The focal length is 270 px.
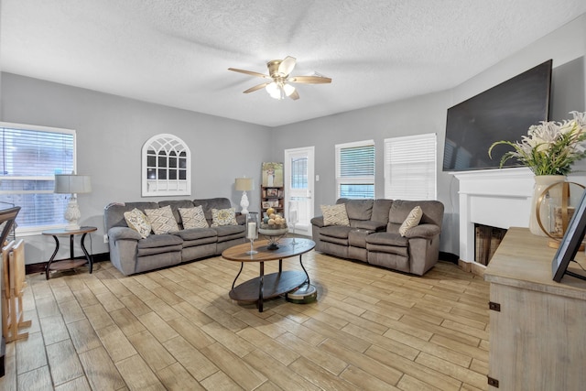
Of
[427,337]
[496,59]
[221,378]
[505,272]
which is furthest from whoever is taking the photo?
[496,59]

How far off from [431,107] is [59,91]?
575 cm

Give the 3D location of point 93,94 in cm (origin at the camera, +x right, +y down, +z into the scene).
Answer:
(-317, -160, 423)

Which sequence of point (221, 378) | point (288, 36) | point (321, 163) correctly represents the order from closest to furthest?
point (221, 378) < point (288, 36) < point (321, 163)

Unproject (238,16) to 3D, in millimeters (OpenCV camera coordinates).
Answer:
(-485, -1591, 2371)

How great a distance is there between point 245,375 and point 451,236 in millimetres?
3801

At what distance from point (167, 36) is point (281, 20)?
119cm

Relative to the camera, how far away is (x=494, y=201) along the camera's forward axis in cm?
333

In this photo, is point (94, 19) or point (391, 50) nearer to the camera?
point (94, 19)

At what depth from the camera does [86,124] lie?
416 centimetres

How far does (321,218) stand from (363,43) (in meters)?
2.90

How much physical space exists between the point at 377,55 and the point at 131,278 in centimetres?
415

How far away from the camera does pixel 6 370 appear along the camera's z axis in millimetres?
1771

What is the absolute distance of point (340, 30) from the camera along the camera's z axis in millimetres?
2572

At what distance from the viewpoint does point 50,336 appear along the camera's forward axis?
85.4 inches

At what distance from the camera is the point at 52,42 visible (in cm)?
279

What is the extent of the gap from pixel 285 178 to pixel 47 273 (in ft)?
15.3

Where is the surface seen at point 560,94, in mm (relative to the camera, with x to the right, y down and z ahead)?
(2577, -969, 2561)

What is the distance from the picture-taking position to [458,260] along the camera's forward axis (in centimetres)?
399

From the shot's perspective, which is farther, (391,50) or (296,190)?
(296,190)

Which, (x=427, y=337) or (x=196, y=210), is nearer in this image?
(x=427, y=337)

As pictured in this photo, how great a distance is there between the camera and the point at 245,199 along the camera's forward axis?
5.87 metres

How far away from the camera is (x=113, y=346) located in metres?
2.02
